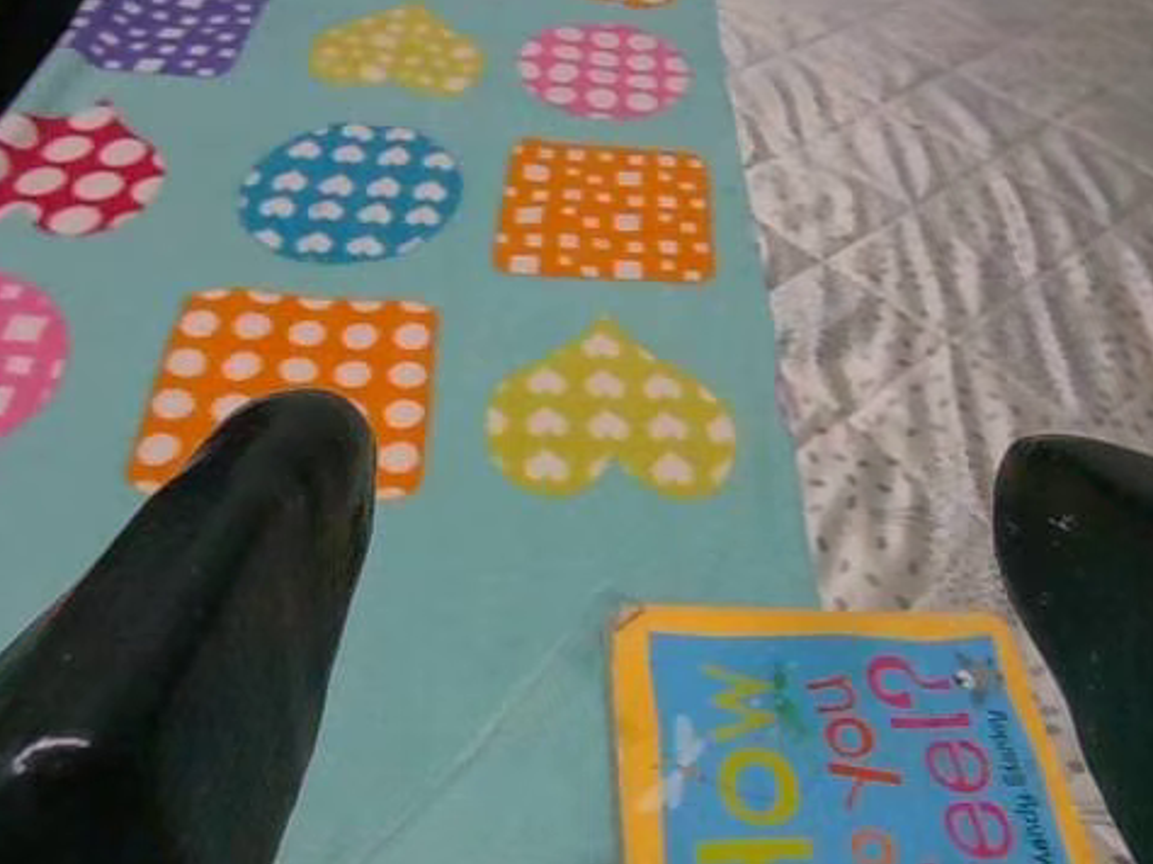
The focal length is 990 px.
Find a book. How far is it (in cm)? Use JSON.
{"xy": [862, 809], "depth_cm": 38.0}
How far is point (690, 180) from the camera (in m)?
0.659
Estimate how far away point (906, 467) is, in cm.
51.6
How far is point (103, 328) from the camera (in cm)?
50.5
